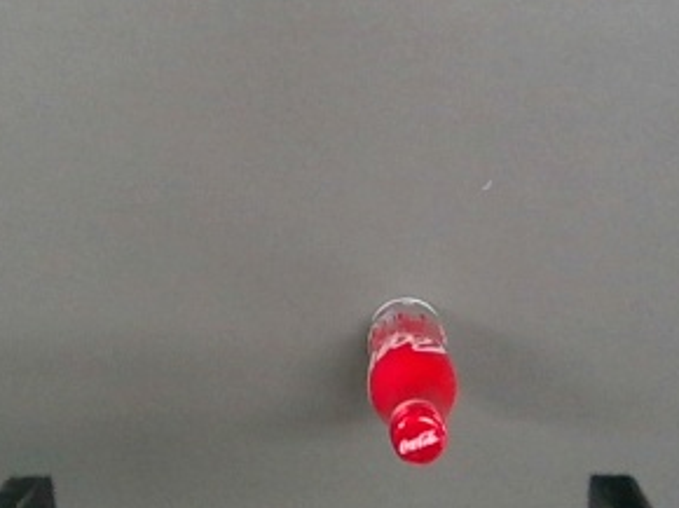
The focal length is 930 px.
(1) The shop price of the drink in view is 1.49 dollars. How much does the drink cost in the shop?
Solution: The drink costs 1.49 dollars.
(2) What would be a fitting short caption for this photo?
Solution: Lone drink on a plain surface
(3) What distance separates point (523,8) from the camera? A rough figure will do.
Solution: 596 millimetres.
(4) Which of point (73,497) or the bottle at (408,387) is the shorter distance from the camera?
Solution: The bottle at (408,387).
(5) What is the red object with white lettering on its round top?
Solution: It is a Coca-Cola bottle.
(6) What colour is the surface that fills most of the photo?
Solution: The surface is grey.
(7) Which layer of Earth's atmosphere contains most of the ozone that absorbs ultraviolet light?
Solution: The stratosphere contains most of the ozone.
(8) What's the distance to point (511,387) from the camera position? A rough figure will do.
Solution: 656 millimetres.
